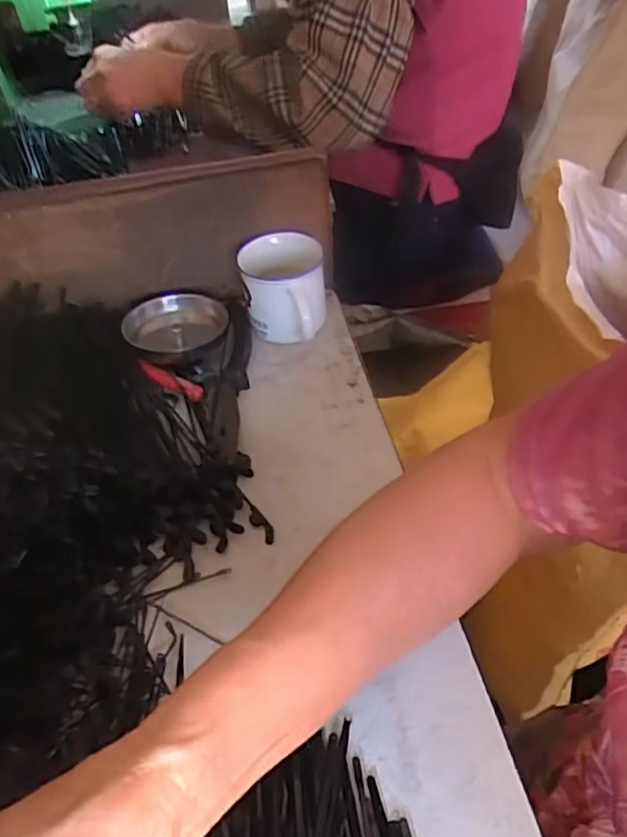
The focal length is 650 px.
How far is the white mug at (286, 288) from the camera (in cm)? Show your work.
Edges: (280, 231), (280, 344)
Real span: about 8.8 cm
Span in the image = 344 - 231 = 113 px
Depth = focal length * real span / span in the image = 650 * 8.8 / 113 = 50.6 cm
